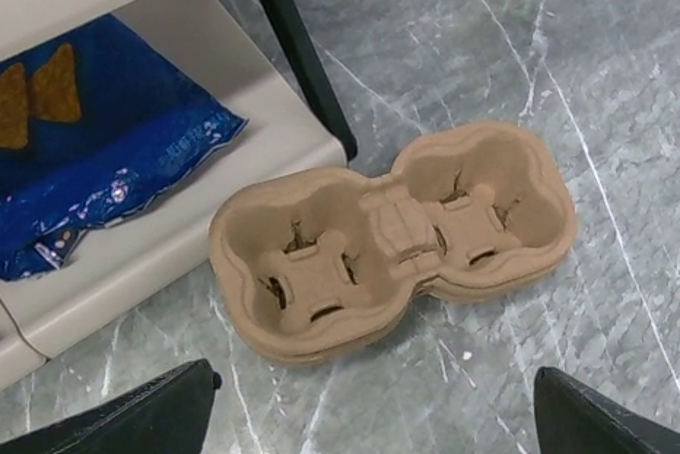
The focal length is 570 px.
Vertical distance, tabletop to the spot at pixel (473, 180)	0.04 metres
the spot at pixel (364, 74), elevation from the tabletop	0.00 metres
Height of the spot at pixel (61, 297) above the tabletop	0.03 metres
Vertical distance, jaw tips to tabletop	0.22 metres
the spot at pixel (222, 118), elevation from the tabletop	0.06 metres
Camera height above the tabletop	0.37 metres
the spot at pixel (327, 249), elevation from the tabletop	0.03 metres
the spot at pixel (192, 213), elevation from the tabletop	0.03 metres
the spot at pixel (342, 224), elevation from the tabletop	0.04 metres
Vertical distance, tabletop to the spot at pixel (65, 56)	0.06 metres
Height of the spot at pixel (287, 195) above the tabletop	0.07 metres
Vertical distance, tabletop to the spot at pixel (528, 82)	0.00 metres
